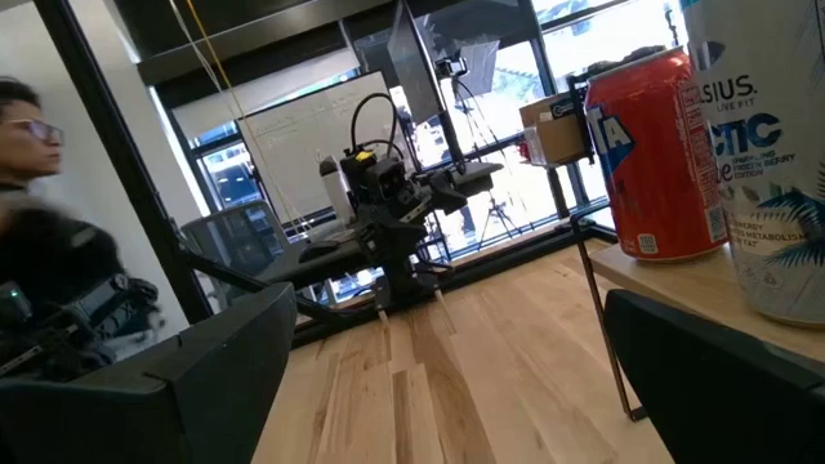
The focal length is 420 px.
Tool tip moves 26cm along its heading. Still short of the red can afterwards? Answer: no
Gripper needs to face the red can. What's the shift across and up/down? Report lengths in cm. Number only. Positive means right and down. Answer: 11.7, -3.2
